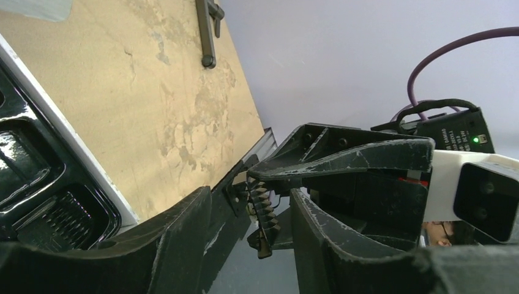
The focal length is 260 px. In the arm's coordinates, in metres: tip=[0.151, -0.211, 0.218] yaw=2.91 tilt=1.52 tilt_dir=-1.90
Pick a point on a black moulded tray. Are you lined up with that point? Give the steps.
Black moulded tray: pixel (60, 215)
Spot straight below the gripper: (67, 232)
Error right in the image ≈ -0.011 m
Error up in the image ≈ 0.011 m
Image right, in the arm's axes = (cos(yaw), sin(yaw)) = (cos(2.91), sin(2.91)) = (-0.973, 0.230)
Image up, in the arm's axes = (-sin(yaw), cos(yaw)) = (-0.230, -0.973)
Move = error right · image right + error up · image up = -0.011 · (-0.973, 0.230) + 0.011 · (-0.230, -0.973) = (0.008, -0.013) m
New position = tip + move = (0.151, -0.211) + (0.008, -0.013) = (0.159, -0.224) m
Length of the move = √(0.008² + (-0.013)²) = 0.015 m
Lined up (within 0.02 m)? 0.015 < 0.02, so yes
